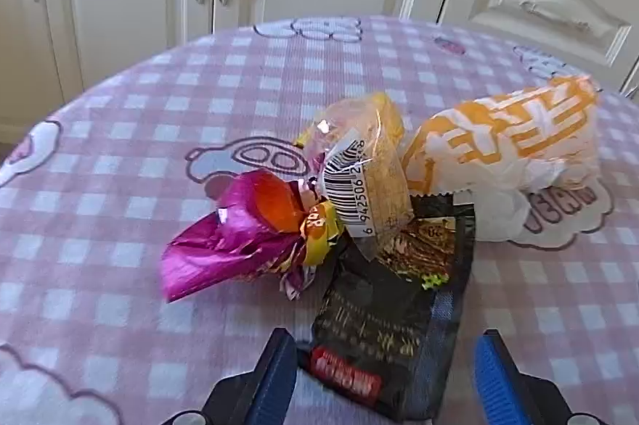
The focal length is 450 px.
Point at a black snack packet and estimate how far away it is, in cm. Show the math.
Pixel: (391, 328)
Edge pixels: (330, 286), (460, 317)
Apparent size = √((460 − 330)² + (317 − 286)²) = 134 px
Actual size ≈ 4.5 cm
Distance = focal length × actual size ÷ apparent size = 450 × 4.5 ÷ 134 = 15.1 cm
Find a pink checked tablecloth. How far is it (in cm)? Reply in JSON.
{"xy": [93, 292], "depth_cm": 13.9}
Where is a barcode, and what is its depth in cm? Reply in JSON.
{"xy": [348, 188], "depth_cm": 14.2}
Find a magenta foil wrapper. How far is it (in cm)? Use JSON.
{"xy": [224, 249], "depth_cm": 13.8}
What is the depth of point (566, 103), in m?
0.202
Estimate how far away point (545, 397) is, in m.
0.090
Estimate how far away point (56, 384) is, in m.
0.114
